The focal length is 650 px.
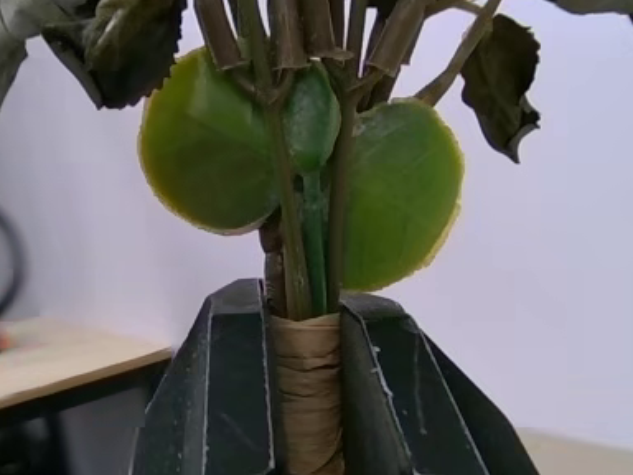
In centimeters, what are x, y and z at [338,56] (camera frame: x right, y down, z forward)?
(0.3, -2.5, 9.1)

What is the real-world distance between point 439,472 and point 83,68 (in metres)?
0.070

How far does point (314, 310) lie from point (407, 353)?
21 mm

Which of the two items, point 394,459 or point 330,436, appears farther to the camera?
point 330,436

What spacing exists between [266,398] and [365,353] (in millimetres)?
15

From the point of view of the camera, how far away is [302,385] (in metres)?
0.088

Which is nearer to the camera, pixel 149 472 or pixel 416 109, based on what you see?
pixel 149 472

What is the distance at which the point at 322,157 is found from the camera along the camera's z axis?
9.1cm

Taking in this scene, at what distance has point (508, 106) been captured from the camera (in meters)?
0.124

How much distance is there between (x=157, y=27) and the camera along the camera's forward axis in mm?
90

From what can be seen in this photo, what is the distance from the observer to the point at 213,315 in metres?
0.085

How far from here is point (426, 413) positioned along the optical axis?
0.222 feet

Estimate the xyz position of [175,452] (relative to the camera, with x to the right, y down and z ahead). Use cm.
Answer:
(-1.4, 2.1, 6.3)

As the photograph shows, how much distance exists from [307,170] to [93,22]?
0.037 metres

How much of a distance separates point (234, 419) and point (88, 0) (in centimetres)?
6.4

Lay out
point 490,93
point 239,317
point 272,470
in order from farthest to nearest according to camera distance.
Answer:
point 490,93
point 239,317
point 272,470

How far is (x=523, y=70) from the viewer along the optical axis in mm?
125

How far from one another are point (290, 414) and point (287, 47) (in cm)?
5.0

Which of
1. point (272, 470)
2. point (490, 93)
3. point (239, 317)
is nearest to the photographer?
point (272, 470)

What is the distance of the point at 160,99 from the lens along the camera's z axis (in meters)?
0.094

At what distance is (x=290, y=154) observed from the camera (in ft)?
0.300

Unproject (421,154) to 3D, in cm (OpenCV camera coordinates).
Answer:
(1.6, -1.3, 10.1)
